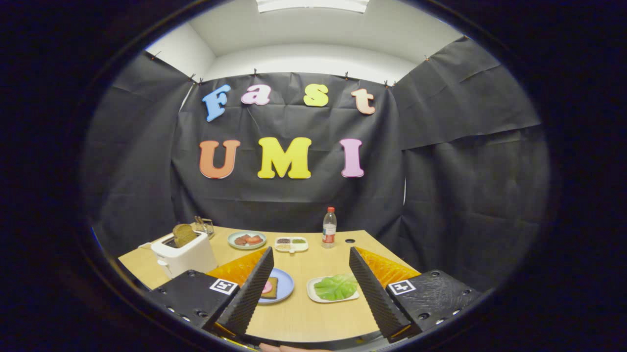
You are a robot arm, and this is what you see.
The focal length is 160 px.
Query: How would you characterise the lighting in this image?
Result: Bright, even indoor lighting
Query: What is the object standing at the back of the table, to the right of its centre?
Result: It is a clear bottle with a red cap.
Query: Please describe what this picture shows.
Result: A fisheye view shows a two-jawed gripper in front of a wooden table holding food on plates, a toaster and a bottle, with colourful letters spelling "Fast UMI" on a black curtain behind it.
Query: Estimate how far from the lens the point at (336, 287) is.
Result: 0.350 m.
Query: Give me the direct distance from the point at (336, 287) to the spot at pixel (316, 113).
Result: 1.158 m.
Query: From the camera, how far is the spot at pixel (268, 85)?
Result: 1.001 m.
